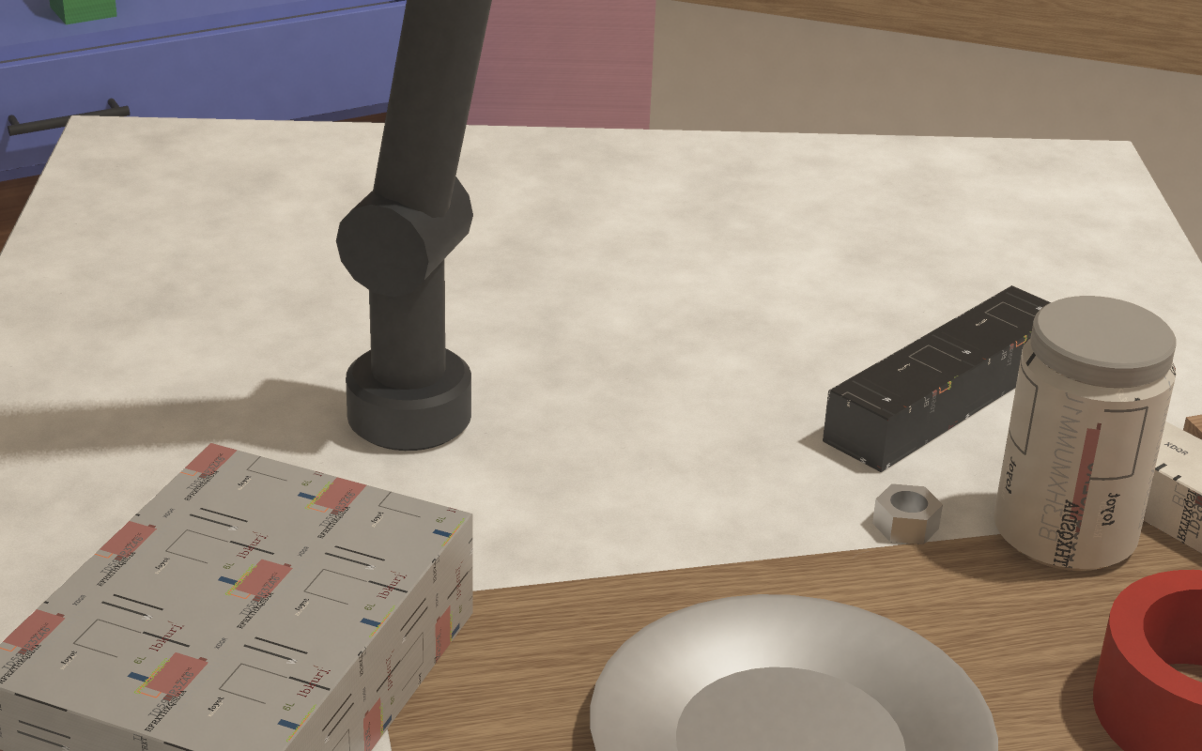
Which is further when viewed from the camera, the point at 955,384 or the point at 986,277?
the point at 986,277

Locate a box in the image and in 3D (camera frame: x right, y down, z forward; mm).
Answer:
(932, 382), at (195, 4, 1148)

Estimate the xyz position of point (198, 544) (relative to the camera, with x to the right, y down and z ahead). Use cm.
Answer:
(-19.5, 8.2, 94.5)

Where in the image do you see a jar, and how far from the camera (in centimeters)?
(1085, 432), 100.6 centimeters

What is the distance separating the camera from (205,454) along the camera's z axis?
101.0 cm

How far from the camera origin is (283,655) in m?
0.877

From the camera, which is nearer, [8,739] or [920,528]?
[8,739]

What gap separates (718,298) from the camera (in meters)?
1.300

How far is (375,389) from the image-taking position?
3.693 ft

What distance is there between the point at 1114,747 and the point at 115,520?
0.538 meters

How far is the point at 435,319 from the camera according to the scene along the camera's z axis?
1112 millimetres

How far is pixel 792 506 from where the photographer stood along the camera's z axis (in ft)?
3.613

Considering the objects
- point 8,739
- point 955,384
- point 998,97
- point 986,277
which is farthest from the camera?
point 998,97

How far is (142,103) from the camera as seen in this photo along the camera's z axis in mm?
2108

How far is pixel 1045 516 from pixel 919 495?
0.075 m

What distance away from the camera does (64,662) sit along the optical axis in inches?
34.19

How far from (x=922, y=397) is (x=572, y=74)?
140.6 centimetres

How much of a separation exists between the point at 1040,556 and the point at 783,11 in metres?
3.102

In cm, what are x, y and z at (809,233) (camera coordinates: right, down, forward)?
(14.8, -10.1, 138.5)
